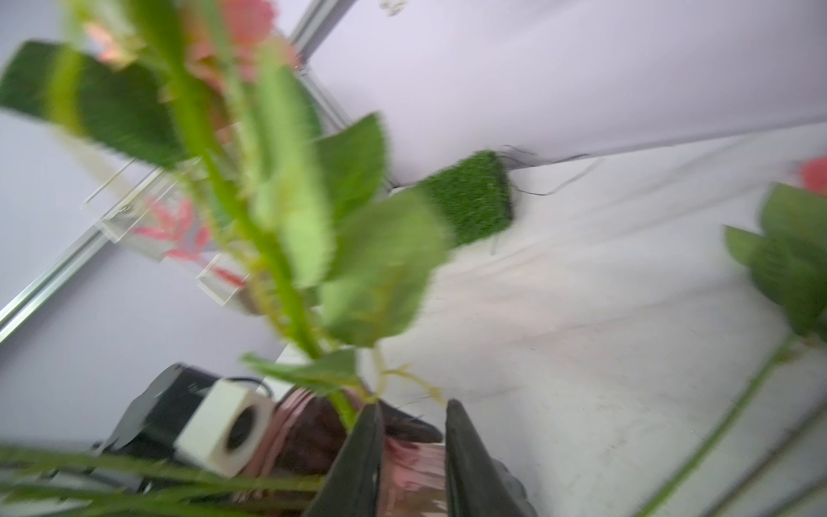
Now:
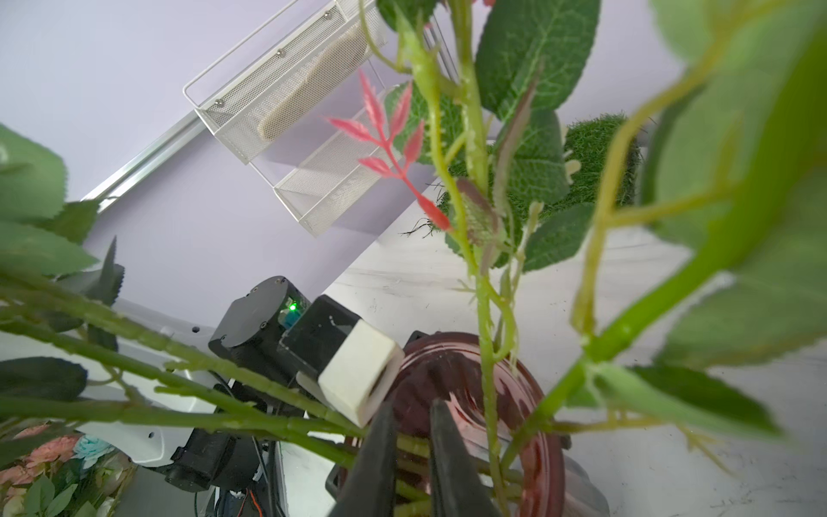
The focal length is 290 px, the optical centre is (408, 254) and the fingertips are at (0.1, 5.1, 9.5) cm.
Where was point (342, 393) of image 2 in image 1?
[196, 448]
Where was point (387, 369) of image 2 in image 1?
[252, 417]
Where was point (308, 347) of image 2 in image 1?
[169, 418]
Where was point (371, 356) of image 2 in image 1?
[226, 408]
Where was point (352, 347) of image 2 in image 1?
[208, 406]
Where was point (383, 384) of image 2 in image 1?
[254, 433]
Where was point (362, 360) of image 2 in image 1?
[217, 414]
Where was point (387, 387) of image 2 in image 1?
[258, 436]
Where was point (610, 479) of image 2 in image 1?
[526, 464]
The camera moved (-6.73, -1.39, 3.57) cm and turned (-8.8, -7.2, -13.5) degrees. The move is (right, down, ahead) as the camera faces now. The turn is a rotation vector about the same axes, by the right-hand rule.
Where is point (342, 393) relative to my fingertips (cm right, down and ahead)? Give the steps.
Match in image 1: (196, 448)
Lens distortion: small
Without the rotation = (196, 448) rotated by (8.8, 7.2, 13.5) degrees = (231, 336)
Disparity in x = 231 - 342 = -111 px
Pixels from centre = 231 - 408 = -177 px
Depth = (focal length * move right - pixels from centre * move ahead) / disparity = (290 * (-6.73) - (-177) * 3.57) / (-111) = (-1951.7 - (-631.89)) / (-111) = -1319.81 / (-111) = 11.9 cm
Right of the camera: about -2.7 cm
Down from the camera: about 5.4 cm
From the fingertips = (right, down, depth) - fingertips = (-2.7, 5.4, 11.9) - (0.1, 5.1, 9.5) = (-2.8, 0.3, 2.4) cm
Between the fingers? no
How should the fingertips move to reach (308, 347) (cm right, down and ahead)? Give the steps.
Match in image 1: (169, 418)
Lens distortion: small
Without the rotation = (169, 418) rotated by (8.8, 7.2, 13.5) degrees = (213, 306)
Disparity in x = 213 - 308 = -95 px
Pixels from centre = 213 - 408 = -195 px
Depth = (focal length * move right - pixels from centre * move ahead) / disparity = (290 * (-6.73) - (-195) * 3.57) / (-95) = (-1951.7 - (-696.15)) / (-95) = -1255.55 / (-95) = 13.2 cm
Right of the camera: about -4.6 cm
Down from the camera: about 4.0 cm
From the fingertips = (right, down, depth) - fingertips = (-4.6, 4.0, 13.2) - (0.1, 5.1, 9.5) = (-4.7, -1.1, 3.7) cm
Between the fingers? no
